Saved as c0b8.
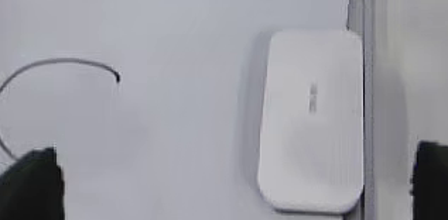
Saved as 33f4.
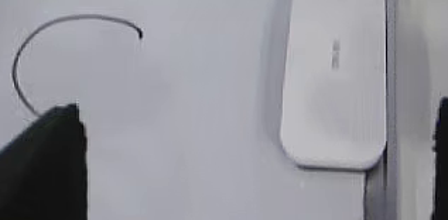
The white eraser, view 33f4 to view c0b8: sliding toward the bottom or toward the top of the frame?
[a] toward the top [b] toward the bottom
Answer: [b] toward the bottom
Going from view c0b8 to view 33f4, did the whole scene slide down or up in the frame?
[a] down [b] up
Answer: [b] up
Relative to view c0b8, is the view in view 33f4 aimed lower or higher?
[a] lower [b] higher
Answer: [a] lower
